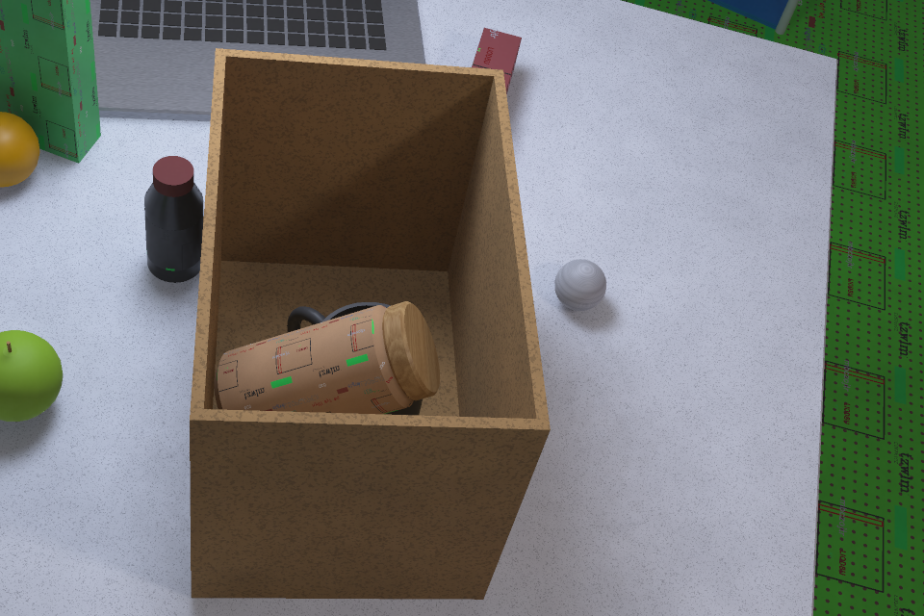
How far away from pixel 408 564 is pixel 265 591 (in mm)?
101

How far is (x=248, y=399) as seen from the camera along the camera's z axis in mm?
815

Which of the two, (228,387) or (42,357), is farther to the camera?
(42,357)

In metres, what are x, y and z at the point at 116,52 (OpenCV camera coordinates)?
(-0.310, -0.230, 1.159)

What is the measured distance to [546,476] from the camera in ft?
3.183

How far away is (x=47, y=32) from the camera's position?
98.2 cm

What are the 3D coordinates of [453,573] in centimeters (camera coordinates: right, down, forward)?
(-0.5, 17.8, 86.4)

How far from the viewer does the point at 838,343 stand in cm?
214.2

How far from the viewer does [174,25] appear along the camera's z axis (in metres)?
1.192

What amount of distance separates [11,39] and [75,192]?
5.25 inches

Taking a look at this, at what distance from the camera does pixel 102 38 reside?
116.7 cm

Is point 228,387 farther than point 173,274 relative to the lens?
No

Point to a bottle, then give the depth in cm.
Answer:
(173, 220), 96.9 cm

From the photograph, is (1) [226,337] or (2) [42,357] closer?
(2) [42,357]

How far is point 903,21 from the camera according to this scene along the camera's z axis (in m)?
2.728

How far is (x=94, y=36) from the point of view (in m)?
1.167

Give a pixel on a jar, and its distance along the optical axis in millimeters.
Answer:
[335, 366], 800 millimeters

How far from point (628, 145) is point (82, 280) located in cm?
51.2

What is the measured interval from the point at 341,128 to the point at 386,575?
0.320m
